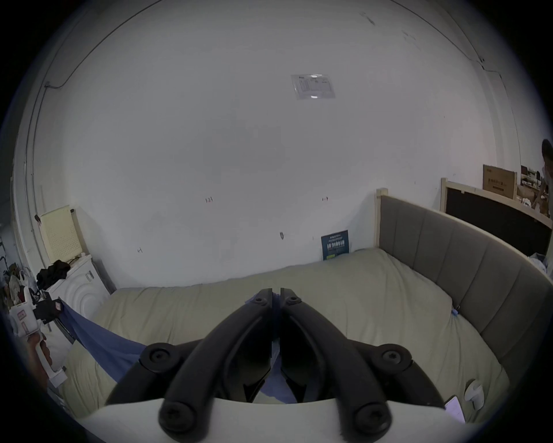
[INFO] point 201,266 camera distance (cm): 90.7
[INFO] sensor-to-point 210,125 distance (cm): 69.3
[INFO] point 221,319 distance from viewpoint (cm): 59.0
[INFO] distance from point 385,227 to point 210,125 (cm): 106.6
